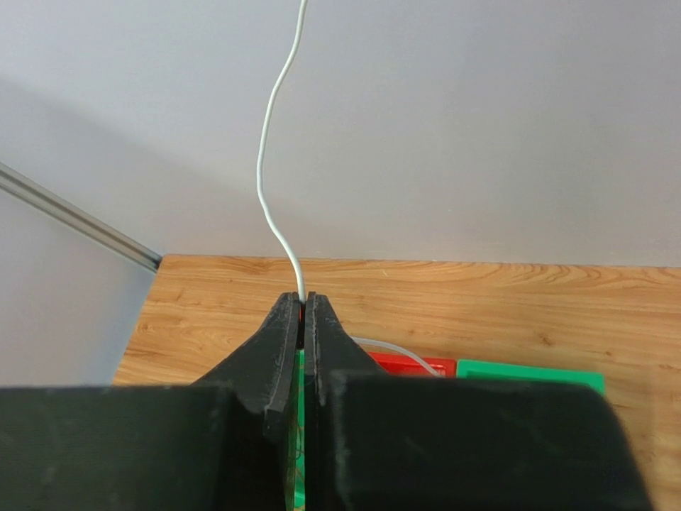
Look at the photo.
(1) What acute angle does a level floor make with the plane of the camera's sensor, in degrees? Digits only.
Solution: 40
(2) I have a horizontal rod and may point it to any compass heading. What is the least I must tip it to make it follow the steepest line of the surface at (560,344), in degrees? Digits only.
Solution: 0
